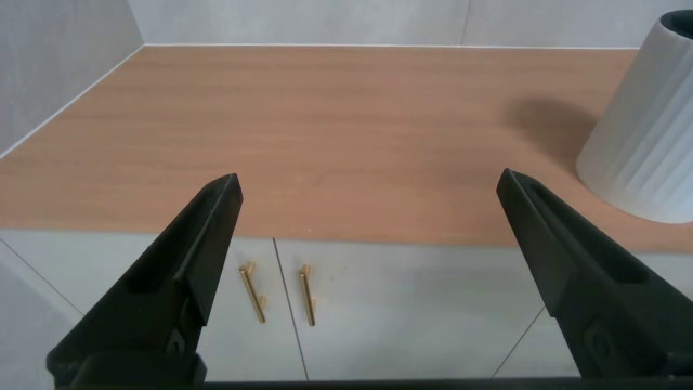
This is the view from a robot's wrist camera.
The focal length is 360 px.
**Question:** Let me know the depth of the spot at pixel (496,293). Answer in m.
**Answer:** About 0.529 m.

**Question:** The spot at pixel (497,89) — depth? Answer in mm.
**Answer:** Depth: 714 mm.

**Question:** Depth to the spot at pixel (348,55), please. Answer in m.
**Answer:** Roughly 0.836 m from the viewpoint.

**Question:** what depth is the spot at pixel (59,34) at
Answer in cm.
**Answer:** I'd estimate 64.3 cm.

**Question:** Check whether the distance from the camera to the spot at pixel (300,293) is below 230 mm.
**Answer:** No

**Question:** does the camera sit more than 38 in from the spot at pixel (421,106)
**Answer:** No

